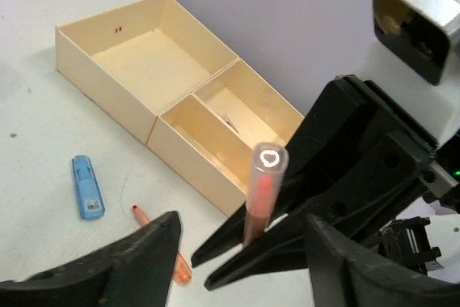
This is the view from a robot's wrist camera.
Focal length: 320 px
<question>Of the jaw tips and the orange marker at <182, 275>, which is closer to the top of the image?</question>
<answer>The jaw tips are closer to the top edge than the orange marker at <182, 275>.</answer>
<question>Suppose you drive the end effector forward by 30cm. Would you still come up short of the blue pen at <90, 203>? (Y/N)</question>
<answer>N.</answer>
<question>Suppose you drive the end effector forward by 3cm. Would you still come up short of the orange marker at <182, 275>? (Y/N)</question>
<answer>Y.</answer>
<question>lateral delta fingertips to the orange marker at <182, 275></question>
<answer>I'd say 83mm left.</answer>
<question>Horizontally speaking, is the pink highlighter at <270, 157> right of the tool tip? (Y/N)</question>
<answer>Y.</answer>
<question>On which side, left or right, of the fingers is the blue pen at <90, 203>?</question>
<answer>I'd say left.</answer>
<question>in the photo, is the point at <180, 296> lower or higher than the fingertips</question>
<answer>In the photo, the point at <180, 296> appears lower than the fingertips.</answer>
